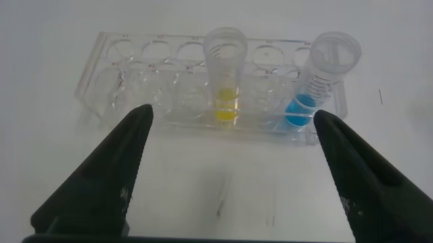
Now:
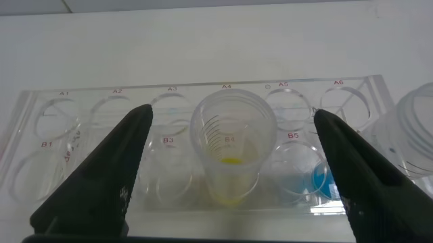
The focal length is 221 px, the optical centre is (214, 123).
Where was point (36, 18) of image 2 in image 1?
out of view
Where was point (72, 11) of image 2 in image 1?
out of view
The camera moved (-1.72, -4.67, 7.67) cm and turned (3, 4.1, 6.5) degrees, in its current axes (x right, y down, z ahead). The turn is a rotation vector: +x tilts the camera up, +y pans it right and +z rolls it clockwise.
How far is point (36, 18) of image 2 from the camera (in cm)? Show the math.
In image 1: out of view, so can't triangulate
Depth by eye ≈ 30.2 cm
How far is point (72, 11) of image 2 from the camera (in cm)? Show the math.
In image 1: out of view, so can't triangulate
Depth by eye ≈ 29.6 cm
